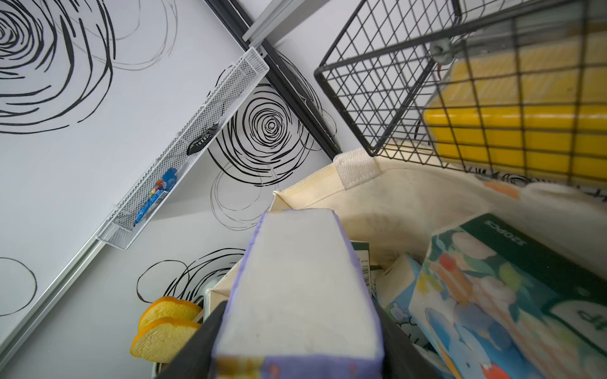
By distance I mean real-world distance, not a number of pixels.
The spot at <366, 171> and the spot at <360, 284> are 14.2 cm apart.
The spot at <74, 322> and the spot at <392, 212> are 70.7 cm apart.
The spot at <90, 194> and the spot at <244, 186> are 32.3 cm apart.
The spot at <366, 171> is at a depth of 21.2 cm.
